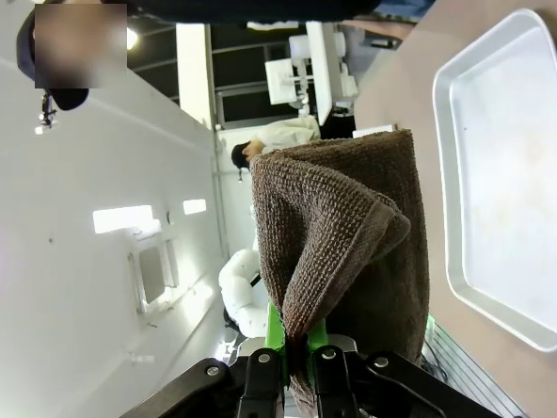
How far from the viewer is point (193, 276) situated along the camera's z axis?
14.502ft

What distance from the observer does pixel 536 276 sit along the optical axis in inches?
12.17

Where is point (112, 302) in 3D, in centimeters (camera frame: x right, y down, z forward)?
(-133.0, 74.3, 246.2)

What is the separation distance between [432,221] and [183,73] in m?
6.41

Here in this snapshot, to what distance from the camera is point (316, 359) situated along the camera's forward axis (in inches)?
3.86

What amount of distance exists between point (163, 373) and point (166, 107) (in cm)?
317.9

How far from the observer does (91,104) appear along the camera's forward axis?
96.84 inches

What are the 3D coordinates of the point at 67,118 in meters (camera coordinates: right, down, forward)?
(-1.538, -0.665, 2.117)

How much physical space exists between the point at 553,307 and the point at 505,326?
0.264 ft

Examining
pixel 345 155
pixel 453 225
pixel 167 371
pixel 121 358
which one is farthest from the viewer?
pixel 167 371

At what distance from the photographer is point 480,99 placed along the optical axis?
397mm

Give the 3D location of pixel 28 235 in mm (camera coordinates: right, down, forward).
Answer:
(-1463, 151, 1635)

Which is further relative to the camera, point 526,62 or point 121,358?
point 121,358

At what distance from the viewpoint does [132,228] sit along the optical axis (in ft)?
9.83

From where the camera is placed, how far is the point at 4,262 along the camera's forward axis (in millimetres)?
1400

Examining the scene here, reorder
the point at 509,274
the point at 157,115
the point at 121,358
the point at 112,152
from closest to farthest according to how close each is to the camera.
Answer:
the point at 509,274 → the point at 121,358 → the point at 112,152 → the point at 157,115

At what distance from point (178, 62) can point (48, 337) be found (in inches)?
226.60

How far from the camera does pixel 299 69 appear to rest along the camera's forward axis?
550.3 centimetres

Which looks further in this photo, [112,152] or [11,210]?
[112,152]

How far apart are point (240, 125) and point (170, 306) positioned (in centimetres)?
378.3

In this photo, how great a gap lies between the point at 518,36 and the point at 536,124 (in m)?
0.10

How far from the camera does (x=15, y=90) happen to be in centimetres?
154.4

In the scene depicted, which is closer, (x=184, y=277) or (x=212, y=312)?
(x=184, y=277)
